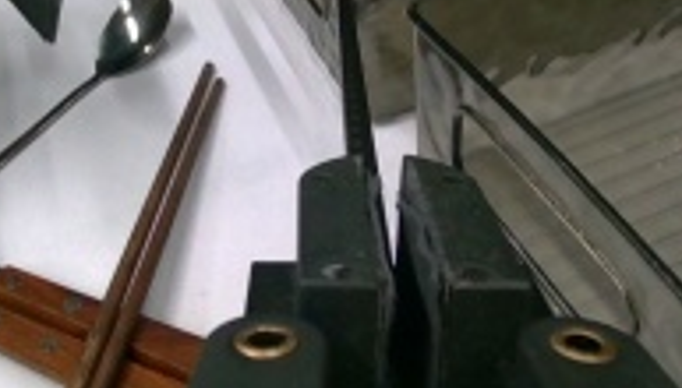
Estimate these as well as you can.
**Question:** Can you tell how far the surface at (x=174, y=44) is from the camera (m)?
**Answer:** 0.376 m

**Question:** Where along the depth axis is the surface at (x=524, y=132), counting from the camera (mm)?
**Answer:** 198 mm

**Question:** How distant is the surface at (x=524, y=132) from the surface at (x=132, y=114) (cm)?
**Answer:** 20.1 cm

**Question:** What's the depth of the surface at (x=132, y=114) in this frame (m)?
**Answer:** 0.340 m

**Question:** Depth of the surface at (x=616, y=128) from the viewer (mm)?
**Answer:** 303 mm

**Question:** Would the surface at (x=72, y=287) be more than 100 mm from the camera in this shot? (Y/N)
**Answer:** Y

